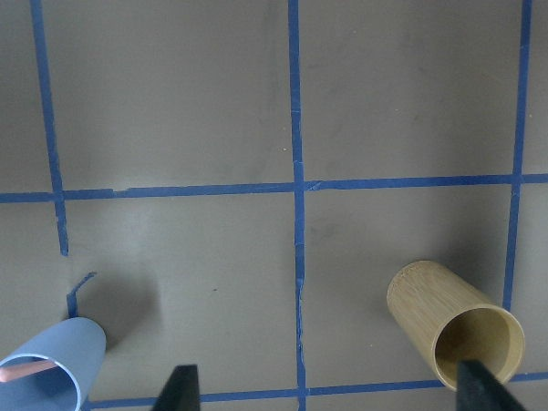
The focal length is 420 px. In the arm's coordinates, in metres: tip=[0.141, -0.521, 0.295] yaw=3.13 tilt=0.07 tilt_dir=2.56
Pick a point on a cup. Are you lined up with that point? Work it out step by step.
Cup: pixel (50, 387)
Going straight down, the gripper lands at: (289, 237)
Error right in the image: about -0.239 m
Error up in the image: about -0.137 m
Image right, in the arm's axes = (cos(yaw), sin(yaw)) = (cos(3.13), sin(3.13)) = (-1.000, 0.012)
Image up, in the arm's axes = (-sin(yaw), cos(yaw)) = (-0.012, -1.000)
Move = error right * image right + error up * image up = -0.239 * (-1.000, 0.012) + (-0.137) * (-0.012, -1.000) = (0.241, 0.134) m
Target = tip + move = (0.141, -0.521) + (0.241, 0.134) = (0.382, -0.387) m
Distance to move = sqrt(0.241^2 + 0.134^2) = 0.276 m
Lined up (within 0.02 m)? 0.276 >= 0.02, so no
